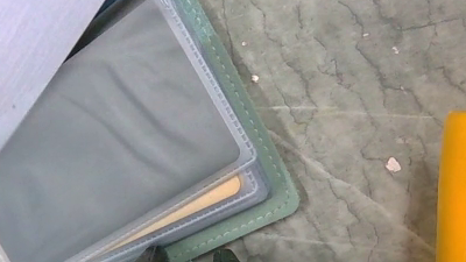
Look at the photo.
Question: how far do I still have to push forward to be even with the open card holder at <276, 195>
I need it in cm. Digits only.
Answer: 1.0

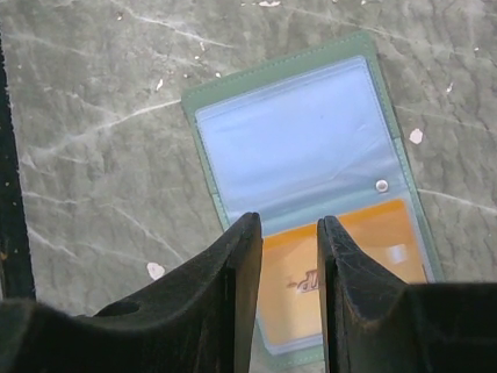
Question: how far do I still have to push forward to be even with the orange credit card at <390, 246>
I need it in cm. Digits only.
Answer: 3.2

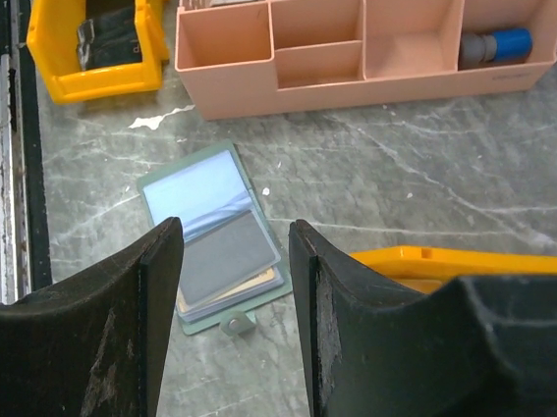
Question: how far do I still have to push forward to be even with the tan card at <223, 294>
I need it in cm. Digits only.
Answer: 4.9

